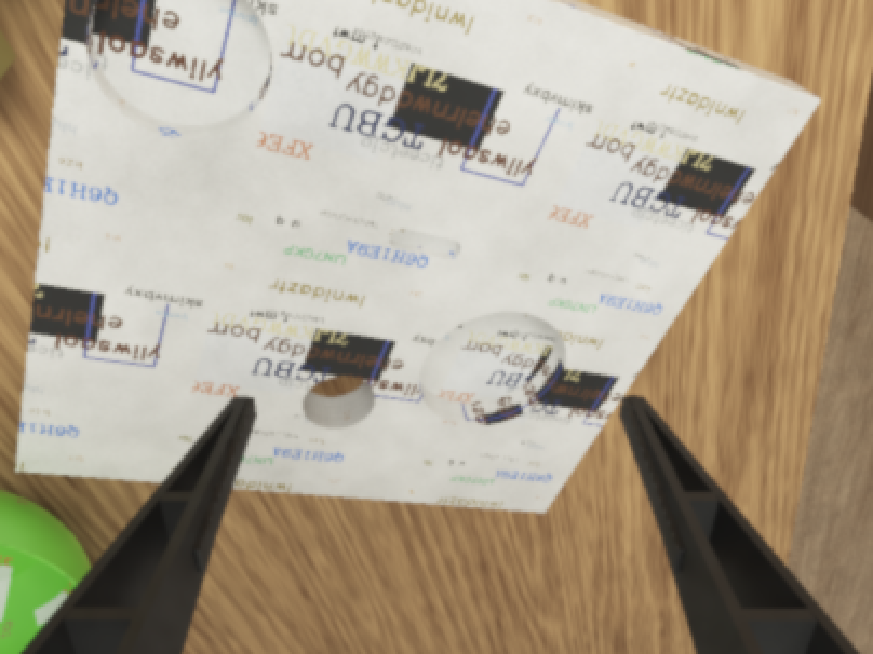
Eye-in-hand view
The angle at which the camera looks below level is 49°.
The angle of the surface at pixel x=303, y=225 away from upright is 90°.
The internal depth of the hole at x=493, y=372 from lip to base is 1.2 cm.
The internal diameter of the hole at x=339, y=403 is 2.5 cm.
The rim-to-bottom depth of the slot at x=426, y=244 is 0.4 cm.
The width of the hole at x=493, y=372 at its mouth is 5.4 cm.
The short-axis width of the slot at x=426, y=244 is 0.7 cm.
